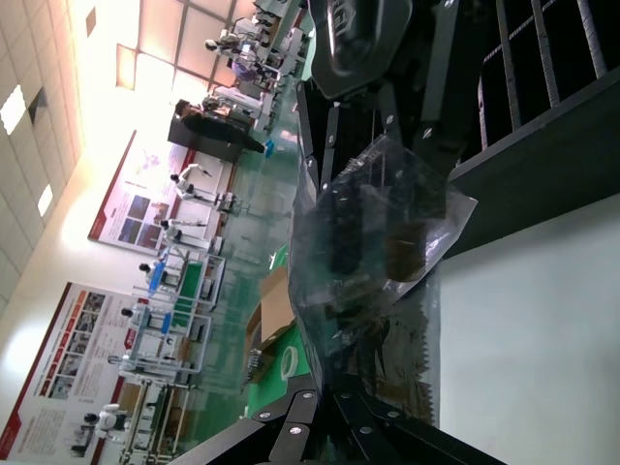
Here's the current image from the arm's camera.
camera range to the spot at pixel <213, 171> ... 8.65 m
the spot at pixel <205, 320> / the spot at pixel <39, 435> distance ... 3.22 m
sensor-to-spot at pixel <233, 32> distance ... 5.76 m
